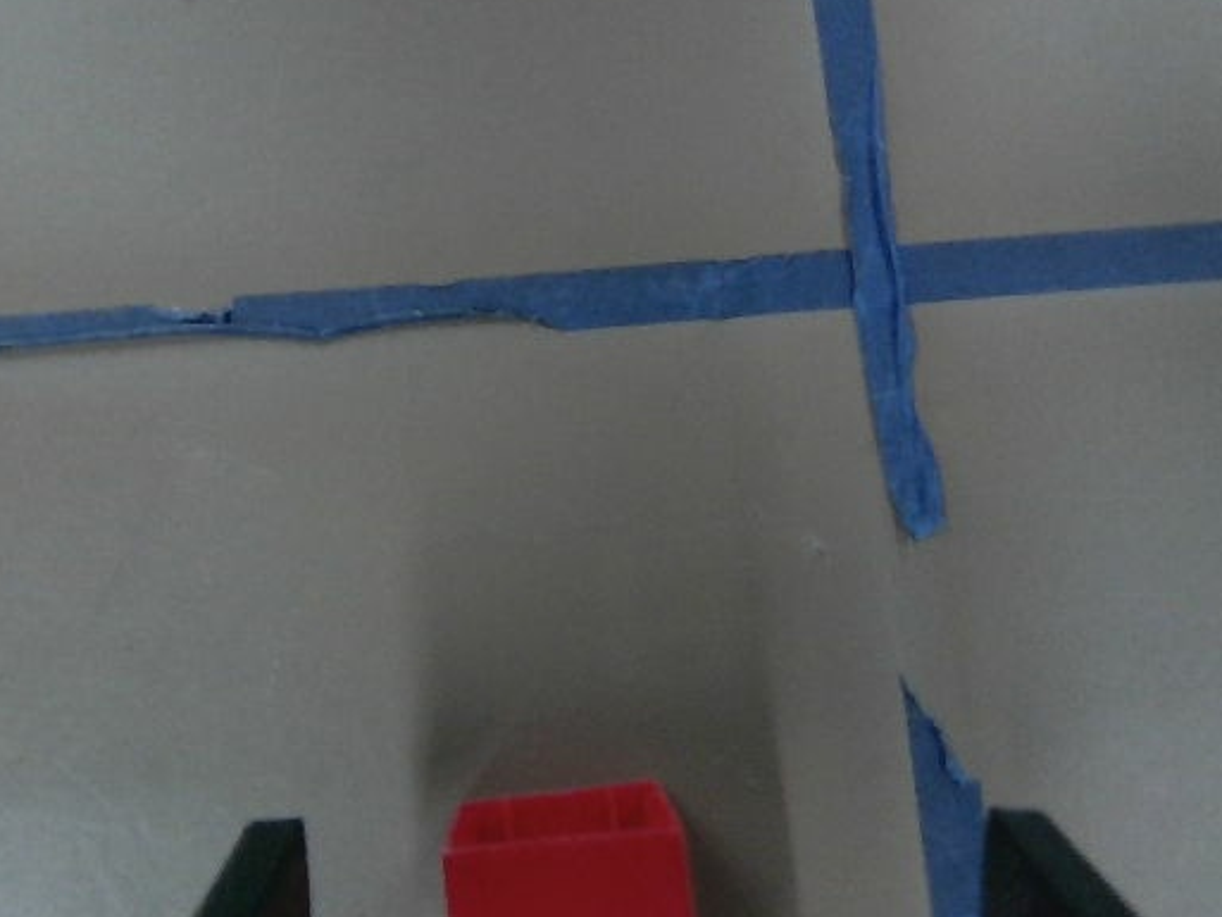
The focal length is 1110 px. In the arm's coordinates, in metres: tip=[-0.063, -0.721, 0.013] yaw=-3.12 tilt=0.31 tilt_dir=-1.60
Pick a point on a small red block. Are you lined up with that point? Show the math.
Small red block: pixel (570, 906)
Going straight down, the gripper lands at: (639, 839)
Offset right in the image: about -0.010 m
Offset up in the image: about -0.005 m
Image right, in the arm's axes = (cos(yaw), sin(yaw)) = (cos(-3.12), sin(-3.12)) = (-1.000, -0.022)
Image up, in the arm's axes = (-sin(yaw), cos(yaw)) = (0.022, -1.000)
Move = offset right * image right + offset up * image up = -0.010 * (-1.000, -0.022) + (-0.005) * (0.022, -1.000) = (0.010, 0.005) m
New position = tip + move = (-0.063, -0.721) + (0.010, 0.005) = (-0.053, -0.716) m
Length of the move = sqrt(0.010^2 + 0.005^2) = 0.011 m
Lined up (within 0.02 m)? 0.011 < 0.02, so yes
